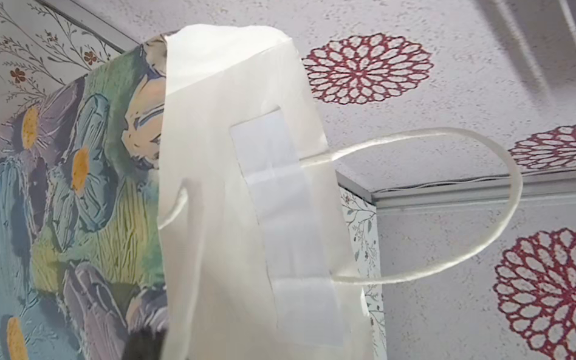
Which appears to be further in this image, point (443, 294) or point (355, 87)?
point (443, 294)

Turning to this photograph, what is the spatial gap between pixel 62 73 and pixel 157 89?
0.30 m

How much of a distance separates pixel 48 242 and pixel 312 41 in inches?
16.17

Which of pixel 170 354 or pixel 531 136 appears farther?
pixel 531 136

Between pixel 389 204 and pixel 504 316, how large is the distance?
25.3cm

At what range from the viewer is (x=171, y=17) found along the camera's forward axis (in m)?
0.46

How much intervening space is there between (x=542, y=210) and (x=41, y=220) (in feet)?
2.94

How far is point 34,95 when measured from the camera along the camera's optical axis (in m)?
0.35

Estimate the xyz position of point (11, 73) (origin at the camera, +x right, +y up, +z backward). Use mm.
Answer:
(-262, 93, -330)

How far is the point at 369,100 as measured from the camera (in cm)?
66.6

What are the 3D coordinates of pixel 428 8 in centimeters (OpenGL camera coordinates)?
(14.3, 17.4, -48.4)

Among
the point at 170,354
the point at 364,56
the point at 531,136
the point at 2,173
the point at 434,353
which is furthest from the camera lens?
the point at 434,353

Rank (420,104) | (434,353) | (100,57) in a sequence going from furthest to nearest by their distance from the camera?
(434,353) → (420,104) → (100,57)

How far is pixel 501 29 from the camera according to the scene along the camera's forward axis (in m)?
0.52

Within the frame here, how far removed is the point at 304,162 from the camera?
0.869ft

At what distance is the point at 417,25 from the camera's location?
51.0 centimetres

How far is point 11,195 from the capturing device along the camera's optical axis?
0.748 feet

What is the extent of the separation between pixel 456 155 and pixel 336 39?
404 mm

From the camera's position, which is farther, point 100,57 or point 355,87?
point 355,87

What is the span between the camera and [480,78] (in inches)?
24.30

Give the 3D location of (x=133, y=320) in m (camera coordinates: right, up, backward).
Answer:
(-0.060, -0.052, -0.157)

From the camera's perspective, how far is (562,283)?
87.7cm

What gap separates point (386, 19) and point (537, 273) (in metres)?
0.59
